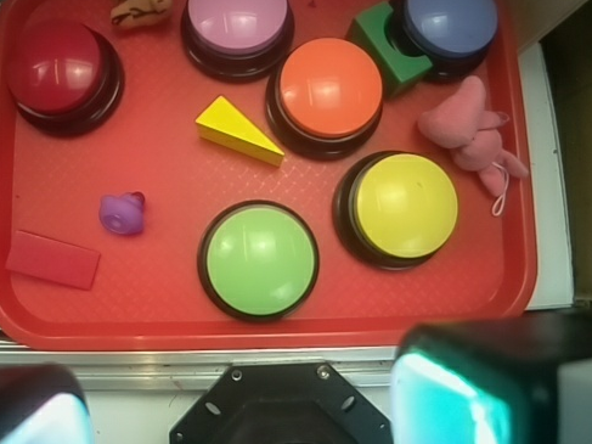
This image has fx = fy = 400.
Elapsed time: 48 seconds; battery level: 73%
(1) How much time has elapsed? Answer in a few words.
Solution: 48 seconds
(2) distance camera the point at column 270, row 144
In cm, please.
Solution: 27.5
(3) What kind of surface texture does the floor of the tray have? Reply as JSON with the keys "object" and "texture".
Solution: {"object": "tray", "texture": "fine embossed crosshatch"}
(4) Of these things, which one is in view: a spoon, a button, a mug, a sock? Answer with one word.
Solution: Button
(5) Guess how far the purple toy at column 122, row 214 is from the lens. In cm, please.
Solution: 25.8
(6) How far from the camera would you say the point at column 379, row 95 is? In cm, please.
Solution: 28.3
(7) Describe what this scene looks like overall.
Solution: A red tray seen from above holds several round, domed push buttons on black bases in different colours. Among them lie a few blocks, a small purple toy and a pink plush toy. Dark gripper parts show along the bottom edge, in front of a pale surface.
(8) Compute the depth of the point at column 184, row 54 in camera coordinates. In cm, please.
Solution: 30.4
